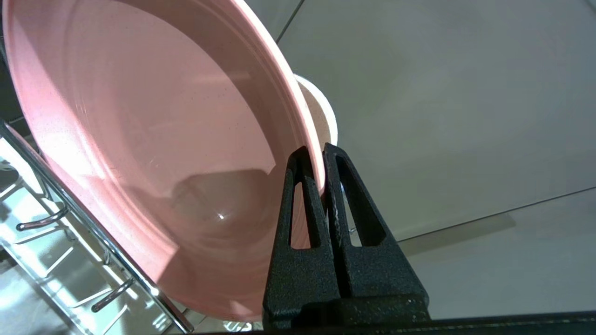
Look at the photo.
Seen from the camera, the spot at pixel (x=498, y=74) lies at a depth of 0.267 m.
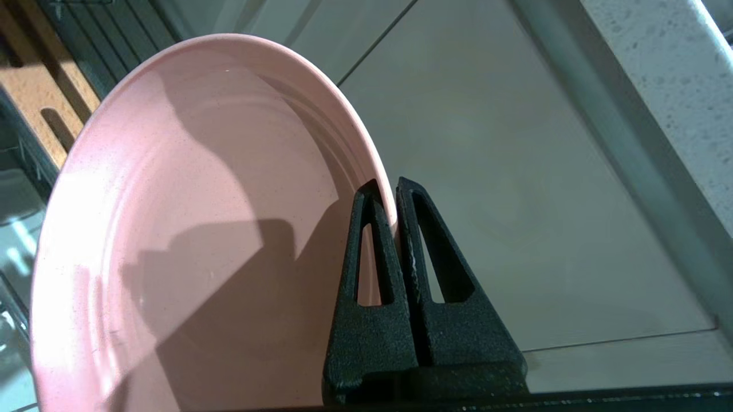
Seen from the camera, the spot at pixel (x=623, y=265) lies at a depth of 0.286 m.
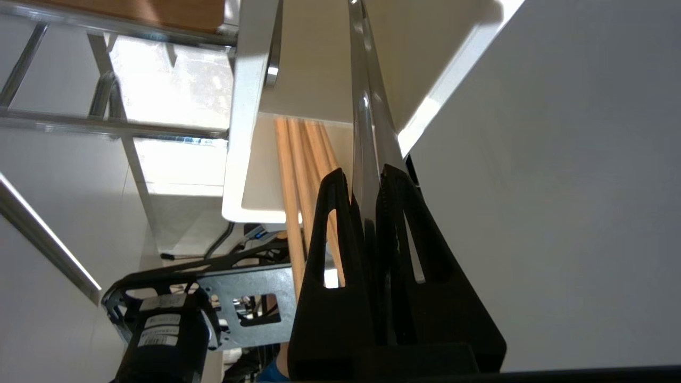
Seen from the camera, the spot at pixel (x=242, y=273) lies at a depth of 0.430 m.
